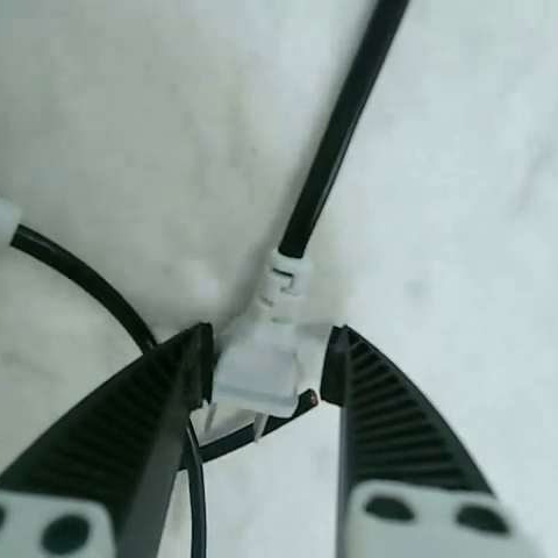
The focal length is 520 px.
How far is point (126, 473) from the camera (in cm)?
8.7
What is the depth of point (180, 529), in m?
0.17
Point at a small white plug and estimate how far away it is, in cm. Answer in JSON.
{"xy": [257, 374], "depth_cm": 12.5}
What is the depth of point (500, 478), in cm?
15.2
